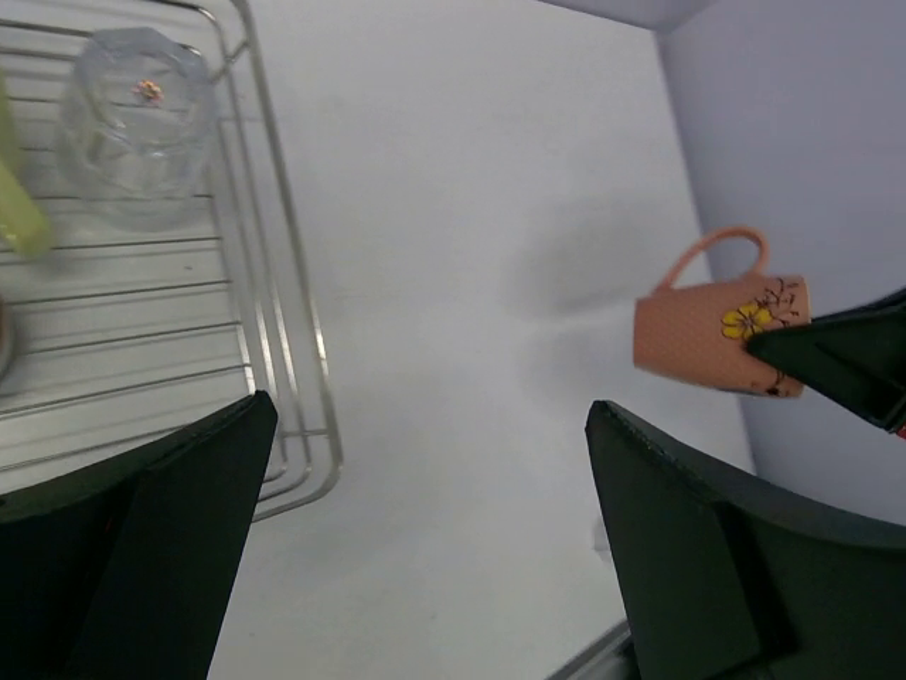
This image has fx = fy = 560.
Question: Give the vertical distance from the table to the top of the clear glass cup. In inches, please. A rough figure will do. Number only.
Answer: 5

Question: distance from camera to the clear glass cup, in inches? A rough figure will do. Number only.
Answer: 11

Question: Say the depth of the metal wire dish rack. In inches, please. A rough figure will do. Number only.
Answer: 14

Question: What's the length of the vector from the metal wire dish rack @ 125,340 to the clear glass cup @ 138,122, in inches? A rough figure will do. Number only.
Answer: 6

